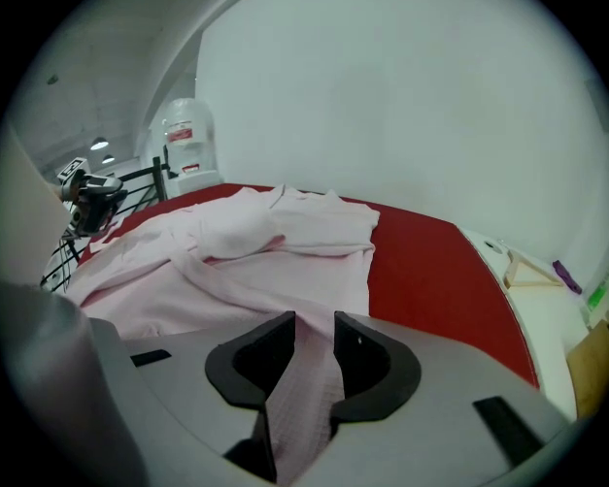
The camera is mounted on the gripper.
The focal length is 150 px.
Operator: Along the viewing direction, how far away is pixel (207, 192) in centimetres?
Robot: 63.1 centimetres
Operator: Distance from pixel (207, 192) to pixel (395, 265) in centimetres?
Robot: 80.6 centimetres
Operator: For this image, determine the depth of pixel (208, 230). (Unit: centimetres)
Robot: 23.9 centimetres
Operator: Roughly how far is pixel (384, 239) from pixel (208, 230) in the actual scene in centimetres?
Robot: 32.9 centimetres
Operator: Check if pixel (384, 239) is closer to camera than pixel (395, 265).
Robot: No
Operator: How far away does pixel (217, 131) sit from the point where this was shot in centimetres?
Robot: 70.9 centimetres
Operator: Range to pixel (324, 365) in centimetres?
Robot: 9.3 centimetres
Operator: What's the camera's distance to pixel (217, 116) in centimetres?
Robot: 65.7 centimetres
